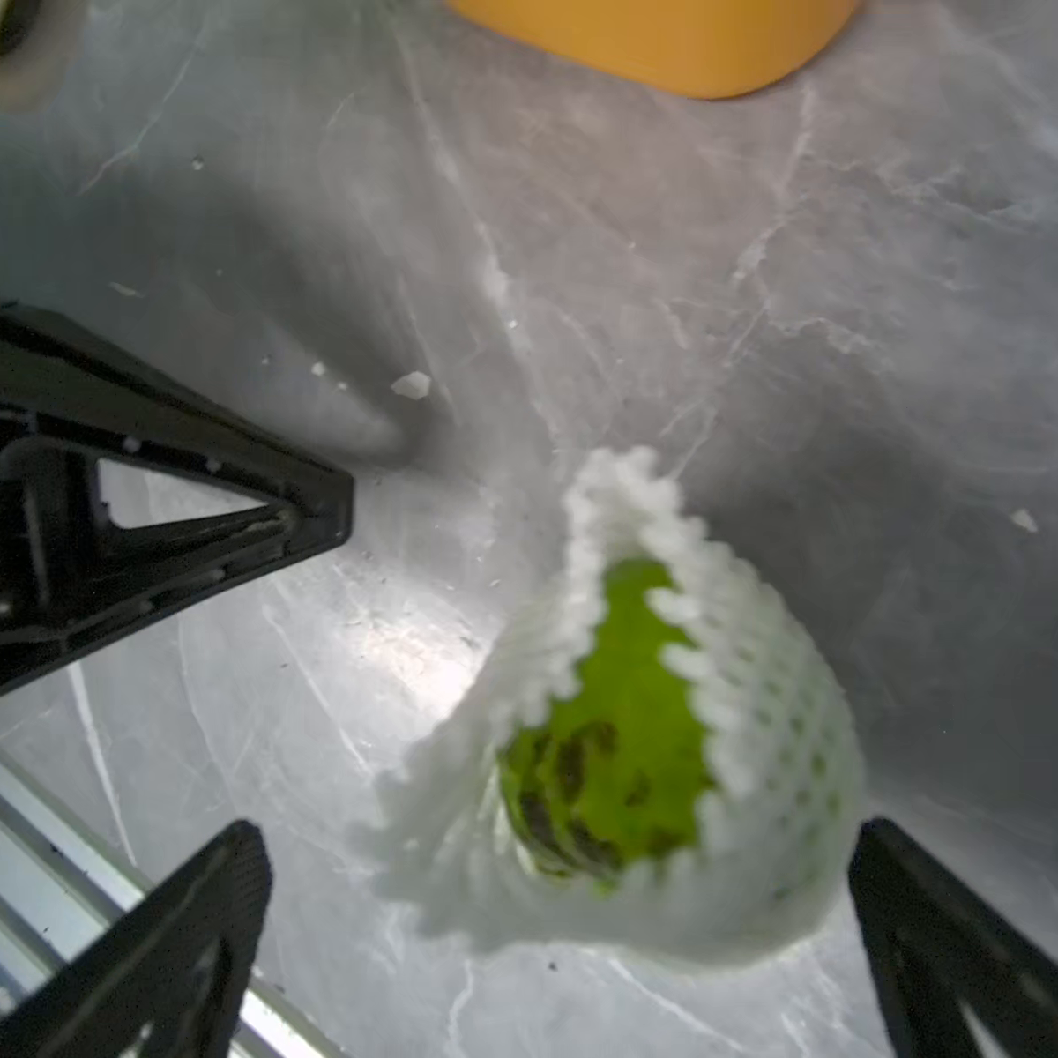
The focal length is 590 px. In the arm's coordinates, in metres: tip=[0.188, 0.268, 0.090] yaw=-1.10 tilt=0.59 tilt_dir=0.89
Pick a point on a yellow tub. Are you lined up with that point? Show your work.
Yellow tub: pixel (712, 49)
Where the gripper would land: (617, 721)
Offset right in the image ~ 0.028 m
Offset up in the image ~ 0.163 m
Image right, in the arm's axes = (cos(yaw), sin(yaw)) = (cos(-1.10), sin(-1.10)) = (0.454, -0.891)
Image up, in the arm's axes = (-sin(yaw), cos(yaw)) = (0.891, 0.454)
Move = offset right * image right + offset up * image up = 0.028 * (0.454, -0.891) + 0.163 * (0.891, 0.454) = (0.158, 0.049) m
Target = tip + move = (0.188, 0.268) + (0.158, 0.049) = (0.346, 0.317) m
Length of the move = sqrt(0.158**2 + 0.049**2) = 0.165 m
Lined up (within 0.02 m)? 0.165 >= 0.02, so no
